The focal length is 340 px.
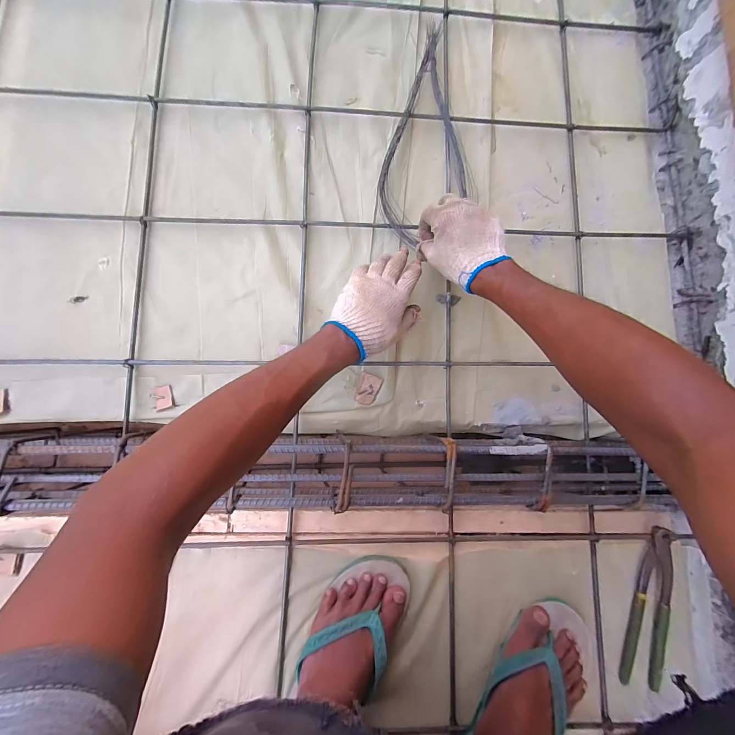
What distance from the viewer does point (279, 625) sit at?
0.470 m

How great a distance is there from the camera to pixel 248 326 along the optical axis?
1.740ft

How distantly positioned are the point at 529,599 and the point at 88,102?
1034 millimetres

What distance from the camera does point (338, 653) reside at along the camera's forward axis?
437mm

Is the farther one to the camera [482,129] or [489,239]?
[482,129]

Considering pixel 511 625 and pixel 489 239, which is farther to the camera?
pixel 511 625

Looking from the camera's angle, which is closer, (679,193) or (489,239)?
(489,239)

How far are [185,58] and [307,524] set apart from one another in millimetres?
781

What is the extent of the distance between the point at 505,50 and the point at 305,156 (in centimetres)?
39.7

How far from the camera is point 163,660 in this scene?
1.516 ft

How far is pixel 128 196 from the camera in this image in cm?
53.4

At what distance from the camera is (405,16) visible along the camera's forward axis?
1.905 ft

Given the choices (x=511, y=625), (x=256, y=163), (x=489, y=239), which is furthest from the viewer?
(x=256, y=163)

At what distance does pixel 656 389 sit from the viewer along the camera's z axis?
0.234 meters

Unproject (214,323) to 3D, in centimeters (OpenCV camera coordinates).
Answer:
(-24.0, -6.9, 52.7)

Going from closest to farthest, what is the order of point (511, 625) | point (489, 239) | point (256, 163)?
point (489, 239) < point (511, 625) < point (256, 163)

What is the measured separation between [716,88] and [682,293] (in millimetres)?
273

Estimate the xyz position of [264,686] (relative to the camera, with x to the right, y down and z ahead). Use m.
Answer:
(-0.139, 0.431, 0.454)

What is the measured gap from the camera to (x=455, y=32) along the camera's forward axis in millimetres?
585

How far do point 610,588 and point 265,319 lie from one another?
0.659 m

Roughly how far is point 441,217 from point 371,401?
28.3 cm

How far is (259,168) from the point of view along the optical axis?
0.550m

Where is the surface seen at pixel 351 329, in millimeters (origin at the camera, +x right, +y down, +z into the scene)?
(-19, -45, 403)
